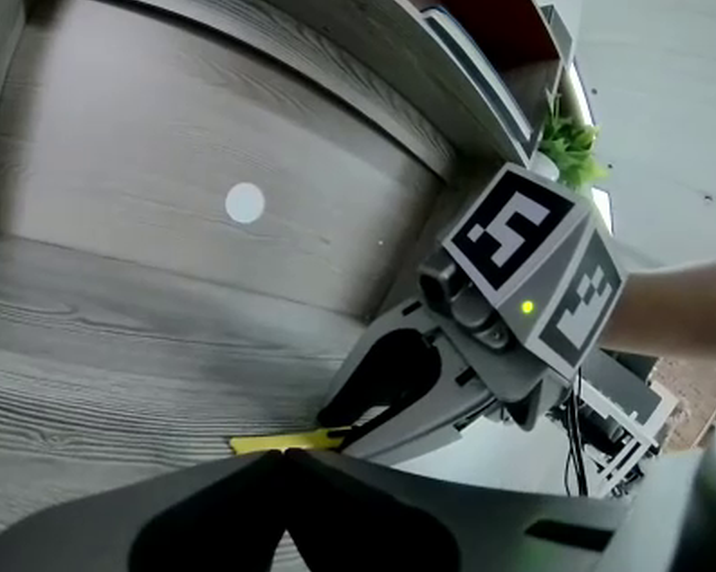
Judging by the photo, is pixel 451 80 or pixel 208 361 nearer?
pixel 208 361

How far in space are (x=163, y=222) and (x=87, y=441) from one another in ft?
0.830

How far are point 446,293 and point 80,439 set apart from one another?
20.9 centimetres

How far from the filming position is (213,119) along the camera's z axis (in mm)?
247

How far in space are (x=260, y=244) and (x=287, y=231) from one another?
0.041 metres

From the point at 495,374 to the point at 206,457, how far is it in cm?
15.5

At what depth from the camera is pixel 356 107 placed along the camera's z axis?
32.1cm

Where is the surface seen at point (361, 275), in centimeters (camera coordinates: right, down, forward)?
(0.6, -1.8, 45.8)

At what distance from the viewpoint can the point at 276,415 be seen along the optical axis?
0.169 m

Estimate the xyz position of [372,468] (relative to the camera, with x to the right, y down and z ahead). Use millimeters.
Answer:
(8, 60, 81)

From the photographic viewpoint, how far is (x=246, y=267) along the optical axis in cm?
33.7

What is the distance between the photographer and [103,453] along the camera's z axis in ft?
0.248

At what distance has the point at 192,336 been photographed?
195 millimetres

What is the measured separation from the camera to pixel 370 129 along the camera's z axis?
36.1cm

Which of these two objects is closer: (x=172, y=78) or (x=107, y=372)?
(x=107, y=372)

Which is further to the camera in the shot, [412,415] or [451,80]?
[451,80]

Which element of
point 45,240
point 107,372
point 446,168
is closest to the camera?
point 107,372

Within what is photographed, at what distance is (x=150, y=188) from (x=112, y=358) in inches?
7.95

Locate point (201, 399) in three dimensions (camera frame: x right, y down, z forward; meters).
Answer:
(-0.097, 0.073, 0.143)

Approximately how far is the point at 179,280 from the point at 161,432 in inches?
8.35

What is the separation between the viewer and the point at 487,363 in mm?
140

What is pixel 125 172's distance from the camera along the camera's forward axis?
8.24 inches

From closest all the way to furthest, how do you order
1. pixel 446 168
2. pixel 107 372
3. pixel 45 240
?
1. pixel 107 372
2. pixel 45 240
3. pixel 446 168
